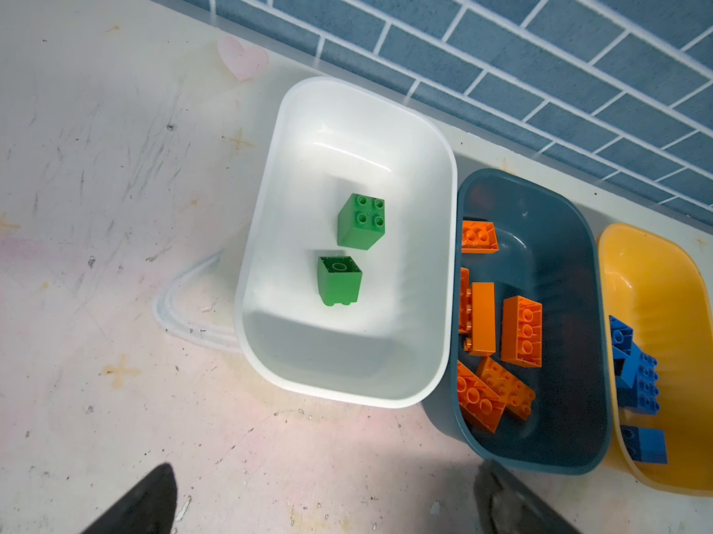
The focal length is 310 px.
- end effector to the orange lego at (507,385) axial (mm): 175
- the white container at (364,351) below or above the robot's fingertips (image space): above
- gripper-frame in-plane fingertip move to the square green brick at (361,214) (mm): right by 35, up by 27
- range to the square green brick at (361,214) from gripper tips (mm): 211
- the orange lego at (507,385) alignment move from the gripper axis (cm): right by 19, down by 13
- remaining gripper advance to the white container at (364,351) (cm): 17
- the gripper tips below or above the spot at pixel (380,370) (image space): below
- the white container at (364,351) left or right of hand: right
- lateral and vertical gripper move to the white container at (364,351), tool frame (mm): right by 40, down by 83
